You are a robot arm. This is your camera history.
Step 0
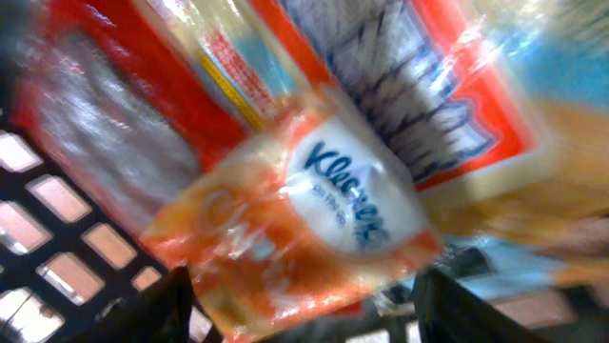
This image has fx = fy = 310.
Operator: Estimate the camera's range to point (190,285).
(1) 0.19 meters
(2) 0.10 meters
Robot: (2) 0.10 meters
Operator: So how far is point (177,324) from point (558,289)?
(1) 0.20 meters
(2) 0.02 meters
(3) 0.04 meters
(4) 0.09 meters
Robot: (1) 0.20 meters
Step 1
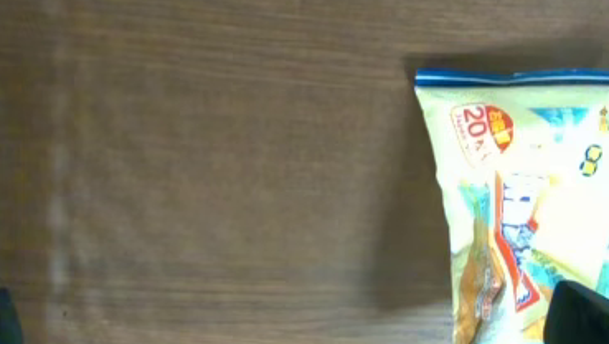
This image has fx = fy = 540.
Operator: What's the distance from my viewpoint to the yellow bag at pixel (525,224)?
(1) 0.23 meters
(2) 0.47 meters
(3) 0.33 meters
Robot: (3) 0.33 meters
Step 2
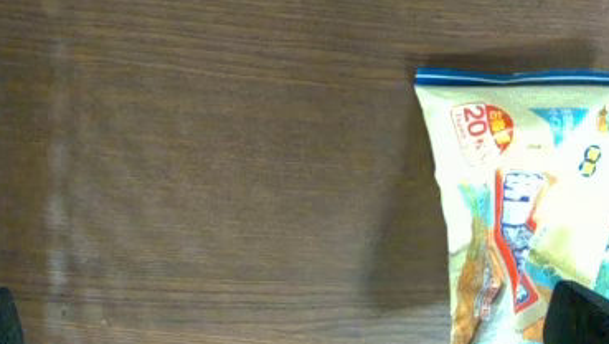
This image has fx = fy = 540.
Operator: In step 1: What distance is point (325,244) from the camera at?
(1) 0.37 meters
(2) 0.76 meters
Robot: (1) 0.37 meters
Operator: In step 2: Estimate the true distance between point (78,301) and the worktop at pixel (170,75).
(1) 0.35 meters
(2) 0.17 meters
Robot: (2) 0.17 meters
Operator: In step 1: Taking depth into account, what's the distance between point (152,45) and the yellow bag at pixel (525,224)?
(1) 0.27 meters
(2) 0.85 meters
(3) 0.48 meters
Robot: (1) 0.27 meters
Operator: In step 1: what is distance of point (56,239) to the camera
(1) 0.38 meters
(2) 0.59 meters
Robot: (1) 0.38 meters
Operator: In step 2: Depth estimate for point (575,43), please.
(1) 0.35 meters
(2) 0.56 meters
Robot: (1) 0.35 meters
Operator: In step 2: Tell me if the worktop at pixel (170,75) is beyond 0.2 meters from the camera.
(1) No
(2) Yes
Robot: (2) Yes
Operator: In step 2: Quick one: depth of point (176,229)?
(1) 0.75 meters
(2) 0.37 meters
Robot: (2) 0.37 meters
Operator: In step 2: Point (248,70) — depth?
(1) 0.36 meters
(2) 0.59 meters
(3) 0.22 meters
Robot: (1) 0.36 meters
